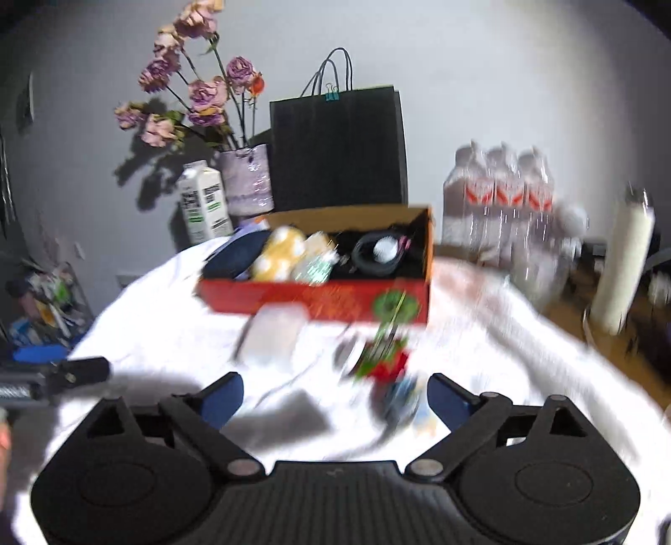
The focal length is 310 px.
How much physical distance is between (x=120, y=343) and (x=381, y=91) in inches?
23.07

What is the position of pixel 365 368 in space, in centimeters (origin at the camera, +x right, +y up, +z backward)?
(2.6, -6.5, -29.6)

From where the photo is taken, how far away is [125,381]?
1.085 feet

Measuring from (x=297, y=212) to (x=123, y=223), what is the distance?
33.28 inches

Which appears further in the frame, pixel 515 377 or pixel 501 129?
pixel 501 129

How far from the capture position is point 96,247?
1.105m

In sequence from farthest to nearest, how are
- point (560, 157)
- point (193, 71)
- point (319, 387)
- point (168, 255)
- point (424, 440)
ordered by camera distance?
point (168, 255), point (193, 71), point (560, 157), point (319, 387), point (424, 440)

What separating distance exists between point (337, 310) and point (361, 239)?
6.58 inches

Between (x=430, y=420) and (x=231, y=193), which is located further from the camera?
(x=231, y=193)

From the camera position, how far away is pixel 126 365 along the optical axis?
0.368 m

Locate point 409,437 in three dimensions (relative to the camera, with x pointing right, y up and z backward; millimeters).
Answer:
(57, -110, -230)

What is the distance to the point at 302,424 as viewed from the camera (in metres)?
0.268

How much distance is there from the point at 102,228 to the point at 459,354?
1.382m

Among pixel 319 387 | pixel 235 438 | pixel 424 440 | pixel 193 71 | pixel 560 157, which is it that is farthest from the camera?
pixel 193 71

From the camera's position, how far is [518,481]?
0.151 ft

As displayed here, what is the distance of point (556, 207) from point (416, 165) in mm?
298

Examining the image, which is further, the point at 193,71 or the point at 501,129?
the point at 193,71

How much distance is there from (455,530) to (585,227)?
640 millimetres

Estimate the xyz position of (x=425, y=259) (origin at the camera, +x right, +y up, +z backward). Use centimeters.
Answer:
(11.0, 5.3, -38.1)

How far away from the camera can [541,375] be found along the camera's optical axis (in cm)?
25.0

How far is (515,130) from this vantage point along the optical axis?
46.1 cm

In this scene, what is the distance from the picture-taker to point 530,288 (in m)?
0.345

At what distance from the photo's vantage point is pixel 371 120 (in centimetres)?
46.0
